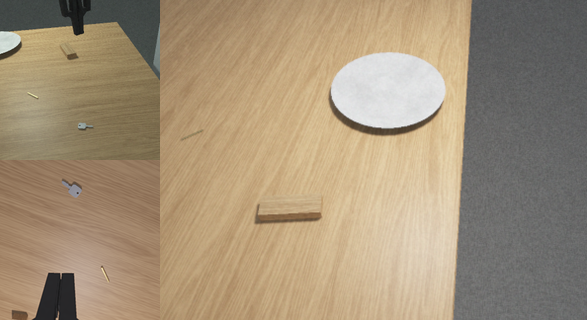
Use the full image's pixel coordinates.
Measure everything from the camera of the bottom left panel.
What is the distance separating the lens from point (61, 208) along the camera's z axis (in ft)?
1.25

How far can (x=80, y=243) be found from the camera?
0.42 metres

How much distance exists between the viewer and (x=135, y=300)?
19.27 inches

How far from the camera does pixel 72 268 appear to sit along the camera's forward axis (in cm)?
45.0

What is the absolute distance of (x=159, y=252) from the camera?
0.42 metres

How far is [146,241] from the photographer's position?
408 millimetres

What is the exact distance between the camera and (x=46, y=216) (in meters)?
0.39

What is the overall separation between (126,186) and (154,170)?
0.05m

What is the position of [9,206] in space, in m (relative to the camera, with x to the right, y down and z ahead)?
(-0.133, -0.064, 0.383)

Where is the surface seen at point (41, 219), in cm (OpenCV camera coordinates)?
(-7.5, -4.0, 39.3)

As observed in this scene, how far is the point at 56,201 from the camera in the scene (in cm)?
37.4

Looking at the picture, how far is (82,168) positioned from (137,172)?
94 mm

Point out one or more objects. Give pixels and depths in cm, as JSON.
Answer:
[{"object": "key", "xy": [73, 189], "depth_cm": 35.8}]
